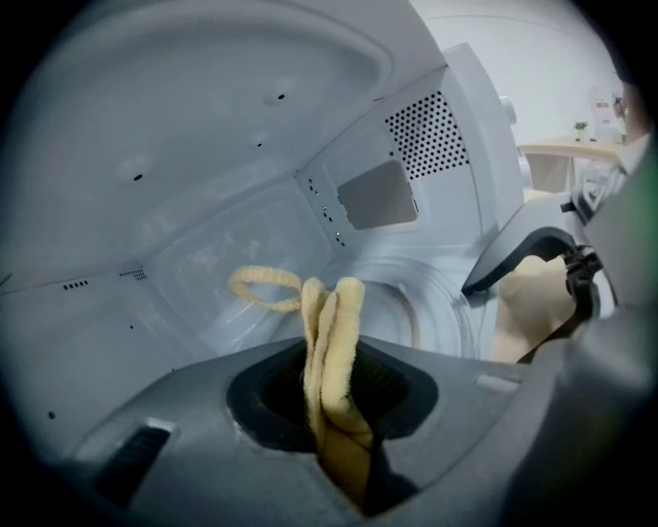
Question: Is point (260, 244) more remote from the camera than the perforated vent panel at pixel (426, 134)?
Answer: Yes.

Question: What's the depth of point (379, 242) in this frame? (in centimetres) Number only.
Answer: 21

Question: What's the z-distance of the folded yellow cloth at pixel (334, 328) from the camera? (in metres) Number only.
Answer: 0.08

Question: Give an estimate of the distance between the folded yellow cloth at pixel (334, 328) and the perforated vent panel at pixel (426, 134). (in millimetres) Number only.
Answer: 165

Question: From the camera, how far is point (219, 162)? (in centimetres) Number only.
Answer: 12

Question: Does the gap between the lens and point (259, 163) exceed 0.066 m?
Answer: Yes.

